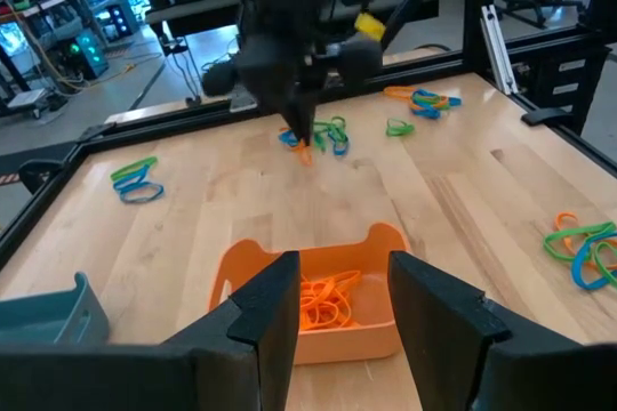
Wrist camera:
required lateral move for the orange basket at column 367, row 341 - Right.
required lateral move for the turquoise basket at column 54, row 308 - Left.
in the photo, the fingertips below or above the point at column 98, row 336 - Above.
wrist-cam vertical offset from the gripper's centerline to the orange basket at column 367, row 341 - 117 millimeters down.
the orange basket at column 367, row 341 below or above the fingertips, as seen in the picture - Below.
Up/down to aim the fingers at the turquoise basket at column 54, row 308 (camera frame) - Down.
